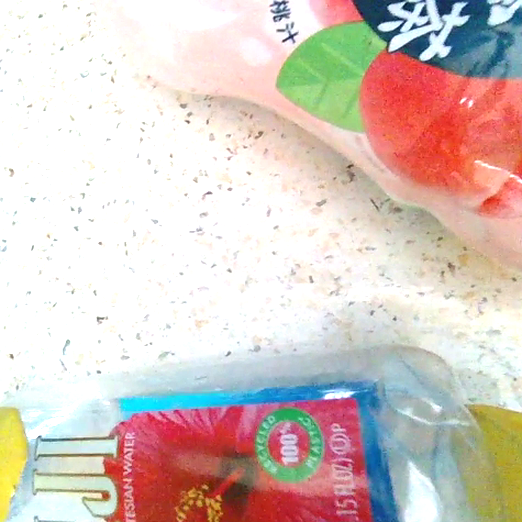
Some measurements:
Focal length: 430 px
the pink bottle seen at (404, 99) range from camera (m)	0.086
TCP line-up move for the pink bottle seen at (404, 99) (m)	0.034 right / 0.065 up
